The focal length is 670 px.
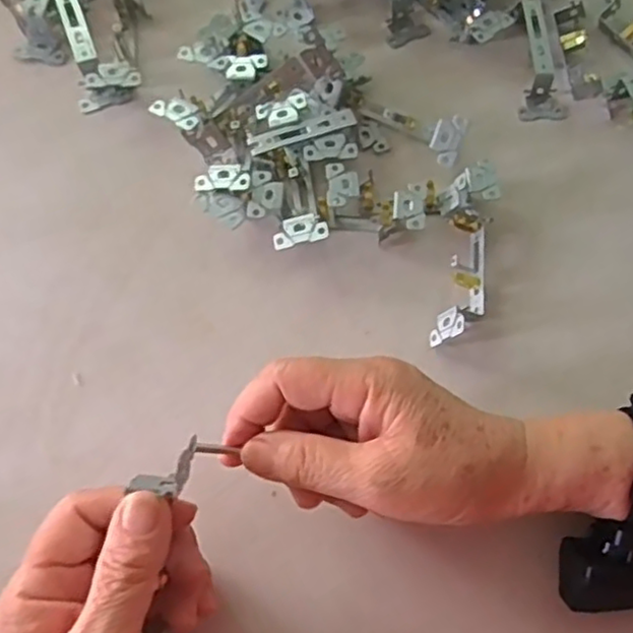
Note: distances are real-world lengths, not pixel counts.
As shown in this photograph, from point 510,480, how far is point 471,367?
0.109m

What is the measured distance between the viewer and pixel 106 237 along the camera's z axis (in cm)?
45.2

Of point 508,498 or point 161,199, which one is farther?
point 161,199

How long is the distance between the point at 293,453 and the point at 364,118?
0.846 feet

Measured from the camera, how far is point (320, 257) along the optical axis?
17.00 inches

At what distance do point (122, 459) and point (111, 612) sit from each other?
128mm

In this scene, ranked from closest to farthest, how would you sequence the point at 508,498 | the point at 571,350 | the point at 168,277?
the point at 508,498, the point at 571,350, the point at 168,277

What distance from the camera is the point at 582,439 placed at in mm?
298

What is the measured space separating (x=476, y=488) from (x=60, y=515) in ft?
0.582

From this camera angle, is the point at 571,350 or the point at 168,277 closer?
the point at 571,350

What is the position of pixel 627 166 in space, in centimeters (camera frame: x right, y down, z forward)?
(21.7, -10.4, 44.2)

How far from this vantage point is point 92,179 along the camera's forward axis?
1.547 feet

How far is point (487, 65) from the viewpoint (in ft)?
1.559

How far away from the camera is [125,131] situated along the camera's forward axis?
0.481 m

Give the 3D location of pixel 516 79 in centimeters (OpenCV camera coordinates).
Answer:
(14.5, -16.8, 46.9)

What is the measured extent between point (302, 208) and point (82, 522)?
22.6 centimetres

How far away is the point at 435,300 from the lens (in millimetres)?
413

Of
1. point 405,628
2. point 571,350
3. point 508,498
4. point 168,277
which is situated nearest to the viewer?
point 508,498

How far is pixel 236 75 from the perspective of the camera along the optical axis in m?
0.463

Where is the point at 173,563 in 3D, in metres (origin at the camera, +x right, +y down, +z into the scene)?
(-0.062, 0.112, 0.313)

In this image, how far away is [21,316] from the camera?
0.437 meters

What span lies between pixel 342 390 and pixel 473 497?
0.249ft
